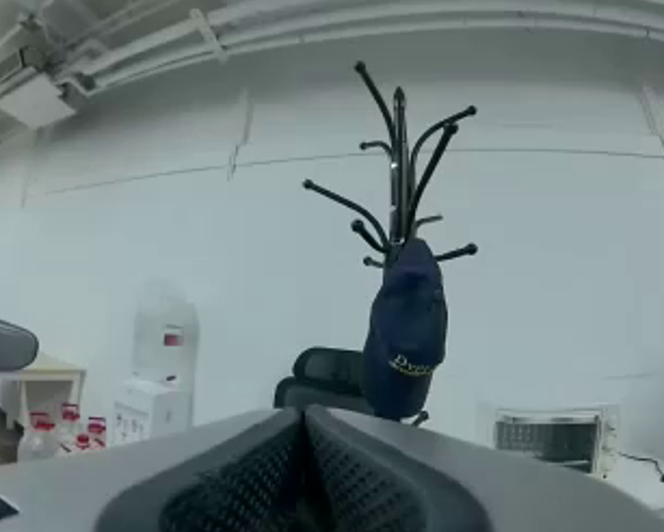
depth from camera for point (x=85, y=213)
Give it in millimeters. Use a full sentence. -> Seen from the camera, point (x=85, y=213) lies at a depth of 2279 mm.
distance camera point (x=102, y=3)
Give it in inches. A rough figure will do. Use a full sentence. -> The estimated depth of point (x=102, y=3) from the camera is 75 in.
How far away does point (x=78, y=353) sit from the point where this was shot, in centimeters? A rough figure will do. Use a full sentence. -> From the lens, point (x=78, y=353) is about 199 cm away.
